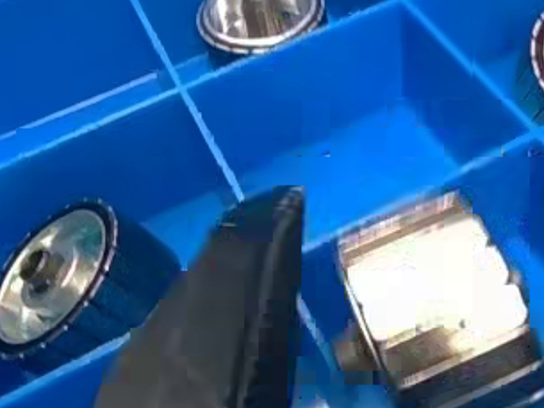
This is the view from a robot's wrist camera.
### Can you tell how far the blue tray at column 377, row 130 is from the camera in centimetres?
The depth is 18.2 centimetres.

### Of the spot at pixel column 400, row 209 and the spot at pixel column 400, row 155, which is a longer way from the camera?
I think the spot at pixel column 400, row 155.

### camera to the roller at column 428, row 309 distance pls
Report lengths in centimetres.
10.9 centimetres from the camera.

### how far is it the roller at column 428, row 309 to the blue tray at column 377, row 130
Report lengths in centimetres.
About 8.0 centimetres.

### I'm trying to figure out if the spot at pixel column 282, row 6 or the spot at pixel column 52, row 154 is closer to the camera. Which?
The spot at pixel column 52, row 154 sits closer.

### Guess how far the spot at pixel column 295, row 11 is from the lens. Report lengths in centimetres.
I'd say 18.3 centimetres.

